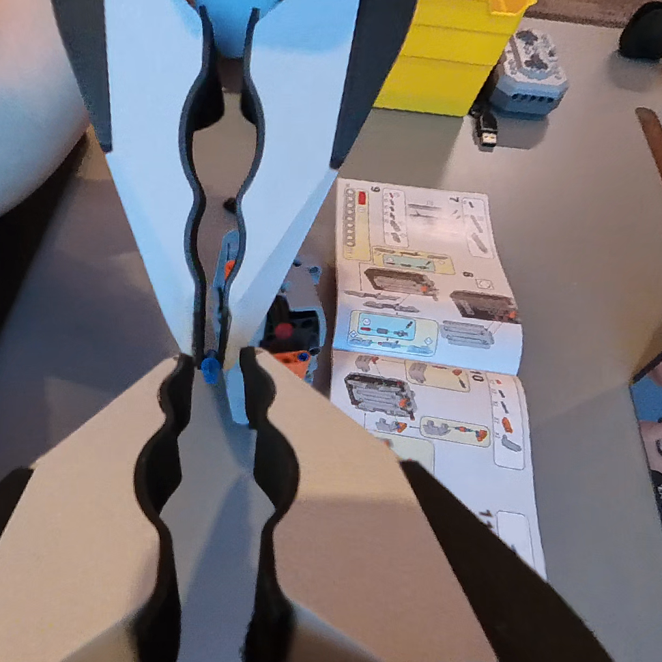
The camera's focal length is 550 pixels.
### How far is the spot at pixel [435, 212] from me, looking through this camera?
48.6 cm

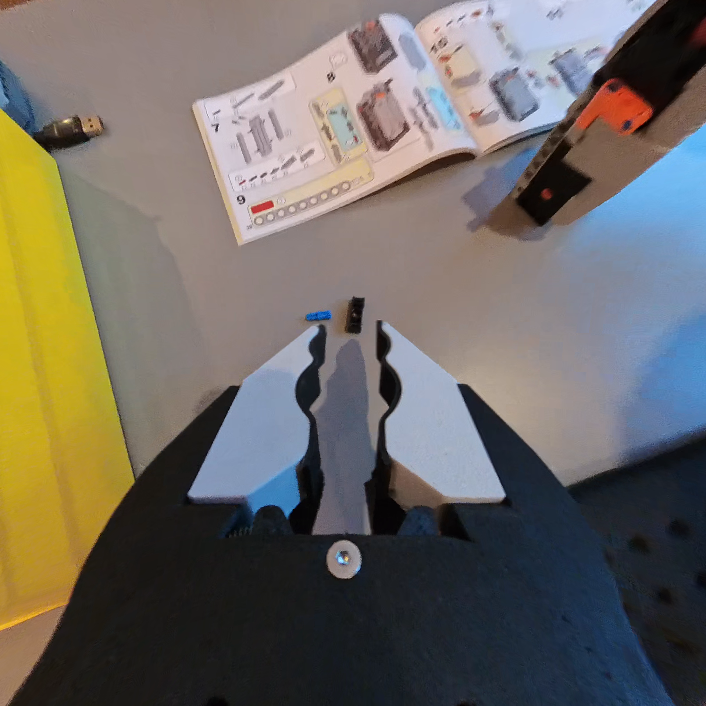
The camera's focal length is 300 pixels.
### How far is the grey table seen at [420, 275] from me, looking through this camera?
19.8 cm

